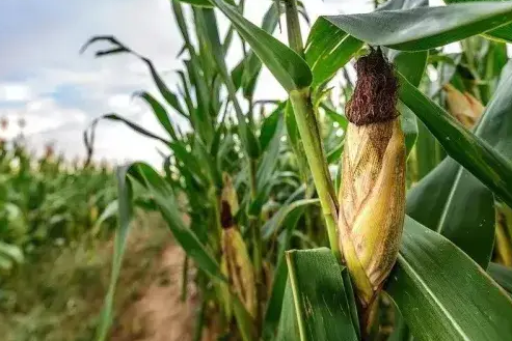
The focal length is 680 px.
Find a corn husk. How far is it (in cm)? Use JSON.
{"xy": [373, 177], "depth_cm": 65.5}
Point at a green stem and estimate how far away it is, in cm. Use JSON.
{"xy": [312, 131], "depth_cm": 73.5}
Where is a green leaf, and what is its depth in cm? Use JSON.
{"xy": [462, 189], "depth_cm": 86.7}
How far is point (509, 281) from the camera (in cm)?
94.4
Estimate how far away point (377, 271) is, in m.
0.679
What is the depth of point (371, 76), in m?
0.663
